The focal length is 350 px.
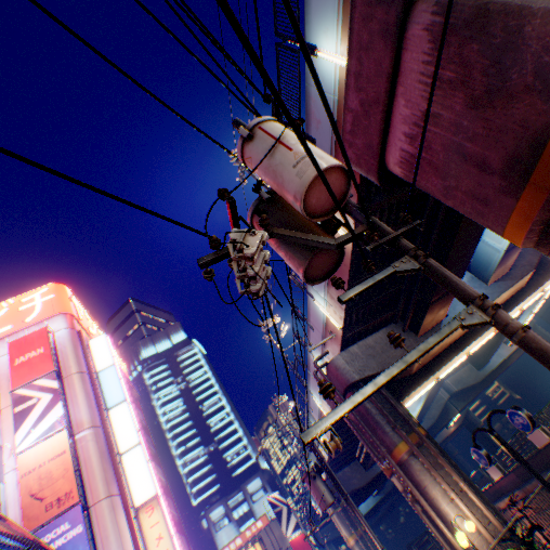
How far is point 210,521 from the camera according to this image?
65570 millimetres

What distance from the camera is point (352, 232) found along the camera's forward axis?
3.22 metres

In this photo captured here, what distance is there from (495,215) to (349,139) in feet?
12.0

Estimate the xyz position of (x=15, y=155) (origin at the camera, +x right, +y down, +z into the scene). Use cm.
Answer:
(-187, -88, 263)

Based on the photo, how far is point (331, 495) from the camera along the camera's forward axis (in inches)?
636

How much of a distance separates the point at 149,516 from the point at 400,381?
54.7ft

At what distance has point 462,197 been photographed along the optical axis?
230 inches

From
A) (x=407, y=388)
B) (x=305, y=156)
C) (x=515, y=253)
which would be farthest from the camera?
(x=515, y=253)

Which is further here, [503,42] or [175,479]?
[175,479]

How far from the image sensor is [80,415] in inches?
960

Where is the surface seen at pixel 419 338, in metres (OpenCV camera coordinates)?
(6.86, 2.92, 15.98)

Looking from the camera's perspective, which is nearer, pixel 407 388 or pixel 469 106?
pixel 469 106

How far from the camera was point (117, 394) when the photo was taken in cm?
2698

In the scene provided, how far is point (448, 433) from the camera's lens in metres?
57.7

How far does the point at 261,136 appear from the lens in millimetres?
4594

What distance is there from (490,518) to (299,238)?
43.1 ft

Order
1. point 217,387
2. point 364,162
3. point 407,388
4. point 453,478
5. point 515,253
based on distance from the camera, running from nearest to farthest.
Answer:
point 364,162, point 453,478, point 407,388, point 515,253, point 217,387

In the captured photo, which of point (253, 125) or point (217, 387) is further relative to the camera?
point (217, 387)

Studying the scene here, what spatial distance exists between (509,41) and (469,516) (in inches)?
551

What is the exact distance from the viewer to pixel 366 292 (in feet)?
47.7

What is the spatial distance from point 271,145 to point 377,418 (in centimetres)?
1316

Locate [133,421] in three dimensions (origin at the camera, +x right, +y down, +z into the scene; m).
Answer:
(-9.50, 9.92, 25.53)

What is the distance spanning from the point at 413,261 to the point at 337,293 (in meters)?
9.59
